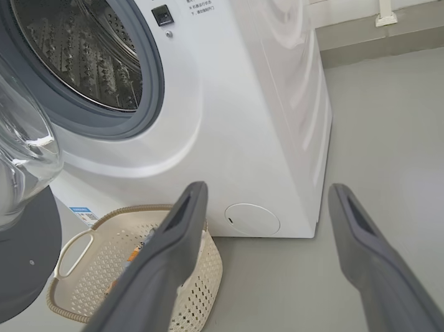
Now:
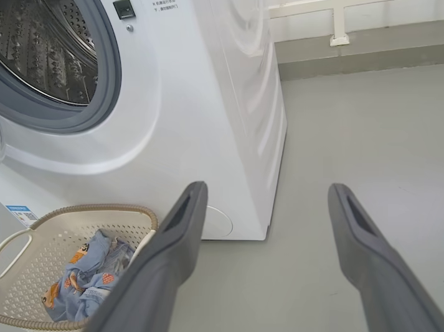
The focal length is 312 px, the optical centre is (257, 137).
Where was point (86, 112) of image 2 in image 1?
[134, 118]
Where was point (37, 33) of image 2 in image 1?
[86, 44]
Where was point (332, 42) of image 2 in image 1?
[378, 22]
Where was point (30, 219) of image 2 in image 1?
[92, 219]
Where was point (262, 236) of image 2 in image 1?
[311, 234]
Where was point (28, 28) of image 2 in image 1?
[78, 39]
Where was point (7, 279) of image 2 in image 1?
[73, 277]
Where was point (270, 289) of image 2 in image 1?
[323, 288]
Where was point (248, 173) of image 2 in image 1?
[294, 171]
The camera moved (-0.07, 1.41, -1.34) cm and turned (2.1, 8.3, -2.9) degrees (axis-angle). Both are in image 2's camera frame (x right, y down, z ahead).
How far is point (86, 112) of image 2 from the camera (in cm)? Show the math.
In image 1: (134, 118)
Lens distortion: small
Corrected for the turn = (134, 118) rotated by (-2.1, -8.3, 2.9) degrees = (79, 121)
Parallax in y = 121 - 112 = 9 px, too small to triangulate
Depth: about 47.6 cm
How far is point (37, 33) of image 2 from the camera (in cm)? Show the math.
In image 1: (86, 44)
Lens distortion: small
Corrected for the turn = (86, 44) rotated by (-2.1, -8.3, 2.9) degrees = (29, 38)
Parallax in x = 29 - 37 = -8 px, too small to triangulate
Depth: about 60.4 cm
